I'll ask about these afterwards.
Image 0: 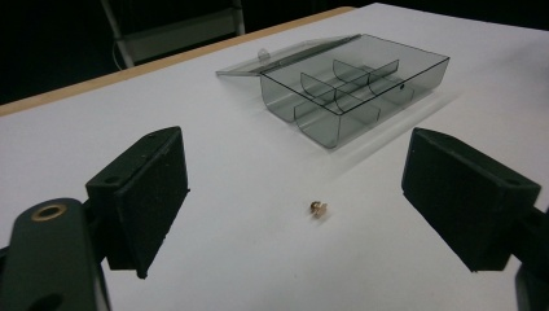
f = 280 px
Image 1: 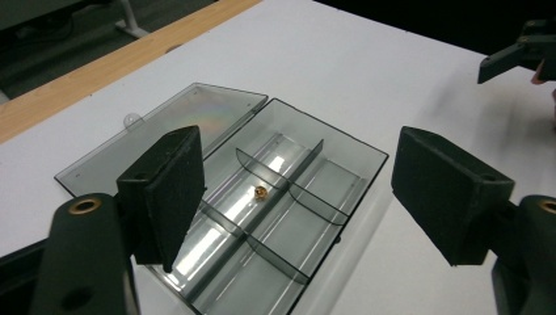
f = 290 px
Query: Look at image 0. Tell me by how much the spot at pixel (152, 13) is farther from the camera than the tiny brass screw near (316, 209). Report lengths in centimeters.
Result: 139.9
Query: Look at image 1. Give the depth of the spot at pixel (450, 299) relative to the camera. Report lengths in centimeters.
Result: 21.4
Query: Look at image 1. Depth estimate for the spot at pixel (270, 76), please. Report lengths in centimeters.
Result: 38.5
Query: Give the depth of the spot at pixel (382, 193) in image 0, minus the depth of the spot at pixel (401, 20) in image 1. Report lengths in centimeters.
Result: -33.6
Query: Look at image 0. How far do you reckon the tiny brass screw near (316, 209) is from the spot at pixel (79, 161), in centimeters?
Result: 25.6
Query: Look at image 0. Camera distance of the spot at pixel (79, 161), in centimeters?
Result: 29.8
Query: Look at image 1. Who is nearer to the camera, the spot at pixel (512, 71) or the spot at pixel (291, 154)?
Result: spot at pixel (291, 154)
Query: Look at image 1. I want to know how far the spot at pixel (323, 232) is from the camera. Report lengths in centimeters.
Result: 24.4
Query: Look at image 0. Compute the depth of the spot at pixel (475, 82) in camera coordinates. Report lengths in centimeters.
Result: 36.5
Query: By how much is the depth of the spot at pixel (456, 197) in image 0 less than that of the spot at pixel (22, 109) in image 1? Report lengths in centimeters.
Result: 27.2
